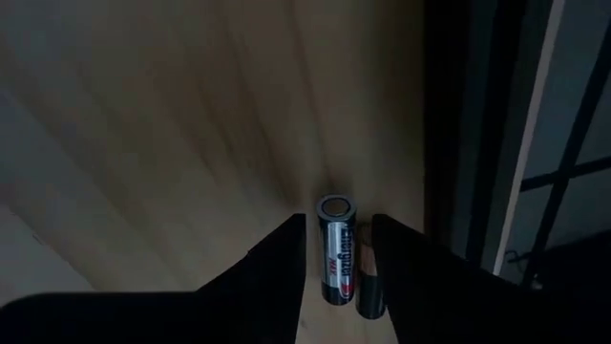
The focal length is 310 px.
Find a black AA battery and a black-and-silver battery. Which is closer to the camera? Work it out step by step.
Black AA battery: pixel (369, 302), depth ≈ 12.9 cm
Black-and-silver battery: pixel (336, 208), depth ≈ 10.7 cm
Compare the depths: 10.7 < 12.9
Closer to the camera: black-and-silver battery
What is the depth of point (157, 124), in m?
0.090
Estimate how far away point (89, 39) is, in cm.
7.5
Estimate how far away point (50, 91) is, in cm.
8.0
